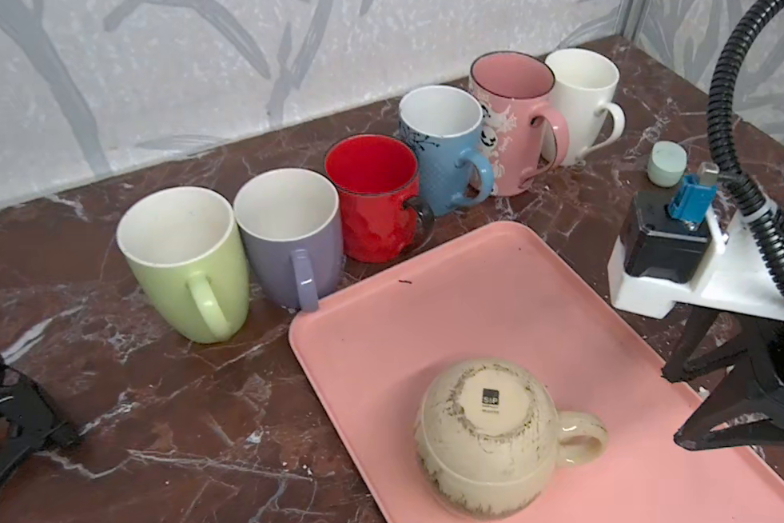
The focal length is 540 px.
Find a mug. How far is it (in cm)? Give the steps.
Location: (487, 438)
Edge pixels: (429, 477), (549, 393)
Apparent span = sqrt((549 - 429)^2 + (477 - 393)^2) = 146 px
Physical span ≈ 9.3 cm
Depth = focal length * physical span / apparent span = 540 * 9.3 / 146 = 34.4 cm
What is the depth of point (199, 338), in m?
0.456
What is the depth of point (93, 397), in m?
0.433
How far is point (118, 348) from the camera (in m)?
0.462
